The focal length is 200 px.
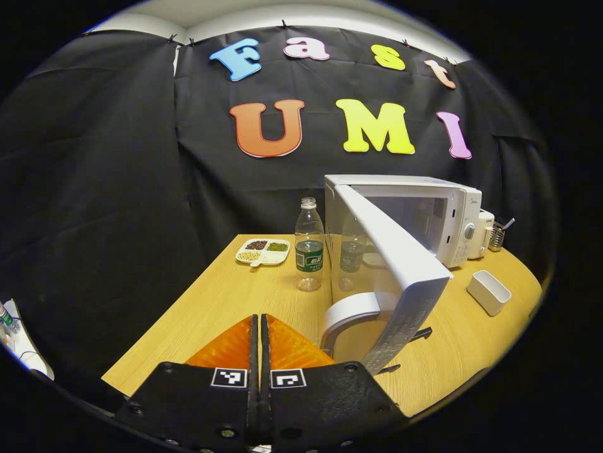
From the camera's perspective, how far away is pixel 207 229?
0.819 meters

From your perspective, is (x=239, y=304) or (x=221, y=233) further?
(x=221, y=233)

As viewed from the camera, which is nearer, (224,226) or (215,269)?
(215,269)

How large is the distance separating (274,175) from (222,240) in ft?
1.308

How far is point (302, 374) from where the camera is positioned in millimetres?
64

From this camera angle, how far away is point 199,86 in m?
0.629

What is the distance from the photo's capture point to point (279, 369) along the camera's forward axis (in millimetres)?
71

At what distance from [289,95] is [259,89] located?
0.142 meters

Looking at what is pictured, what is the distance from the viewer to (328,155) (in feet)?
2.591

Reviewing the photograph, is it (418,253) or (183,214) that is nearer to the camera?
(418,253)

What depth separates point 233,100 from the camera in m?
0.689

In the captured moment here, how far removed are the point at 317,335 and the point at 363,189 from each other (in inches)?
12.87

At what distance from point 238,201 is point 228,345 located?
30.30 inches

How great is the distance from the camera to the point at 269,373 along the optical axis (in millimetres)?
66

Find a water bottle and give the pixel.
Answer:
(309, 245)

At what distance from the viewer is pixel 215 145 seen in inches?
28.49

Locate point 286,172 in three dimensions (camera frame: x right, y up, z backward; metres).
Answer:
(-0.057, 0.252, -0.790)

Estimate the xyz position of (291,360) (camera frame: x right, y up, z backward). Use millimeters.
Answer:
(-1, -76, -80)

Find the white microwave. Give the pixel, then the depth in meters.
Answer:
[431, 211], 0.480 meters
